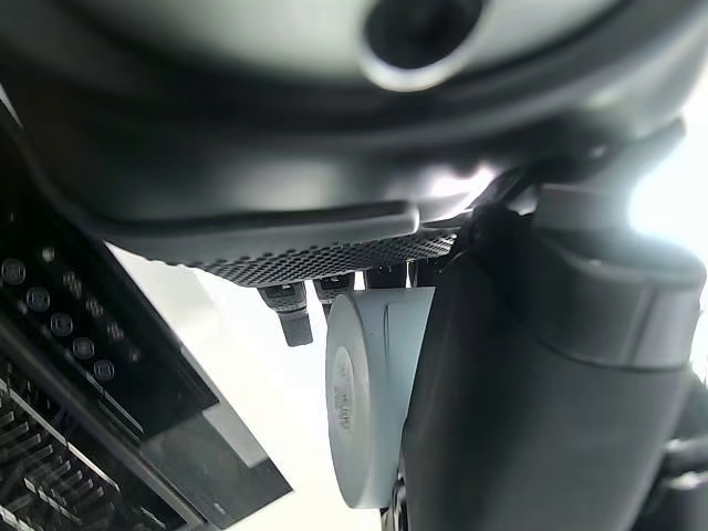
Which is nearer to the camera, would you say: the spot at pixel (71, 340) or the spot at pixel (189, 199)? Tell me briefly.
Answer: The spot at pixel (189, 199), I think.
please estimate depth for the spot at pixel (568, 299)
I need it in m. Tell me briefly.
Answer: Roughly 0.056 meters.
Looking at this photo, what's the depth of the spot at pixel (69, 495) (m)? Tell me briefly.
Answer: Around 0.349 meters.
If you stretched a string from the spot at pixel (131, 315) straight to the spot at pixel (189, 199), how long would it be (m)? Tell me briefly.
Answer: Roughly 0.305 meters.
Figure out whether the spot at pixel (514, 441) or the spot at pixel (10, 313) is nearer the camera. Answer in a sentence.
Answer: That's the spot at pixel (514, 441).
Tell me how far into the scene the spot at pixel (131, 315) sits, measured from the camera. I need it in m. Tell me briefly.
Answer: Close to 0.301 meters.
